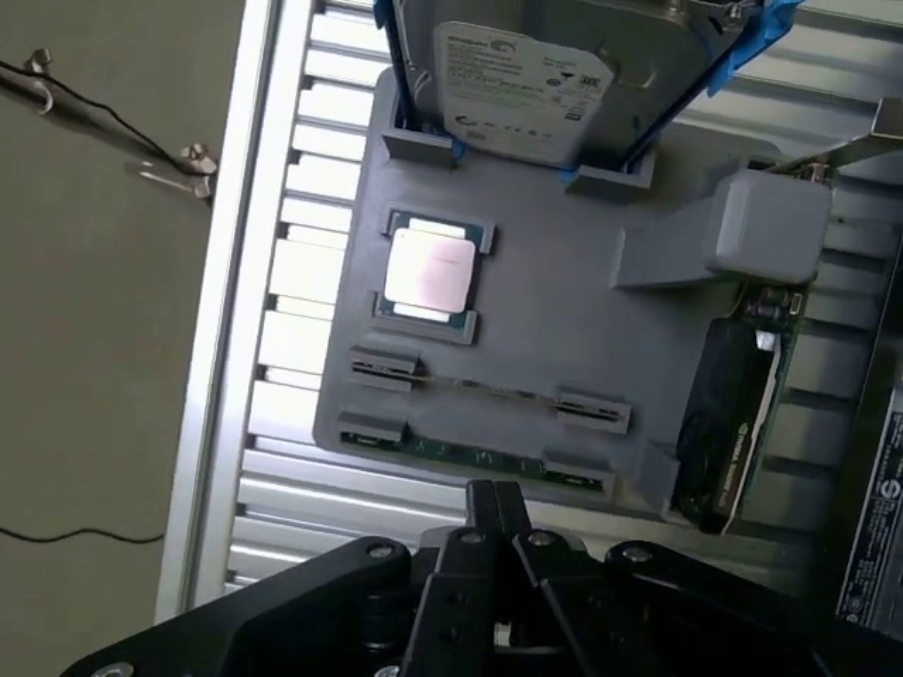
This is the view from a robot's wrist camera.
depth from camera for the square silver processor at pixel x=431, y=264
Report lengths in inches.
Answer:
11.1 in
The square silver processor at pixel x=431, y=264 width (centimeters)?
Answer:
4.3 cm
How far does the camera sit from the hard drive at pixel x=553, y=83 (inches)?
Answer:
7.7 in
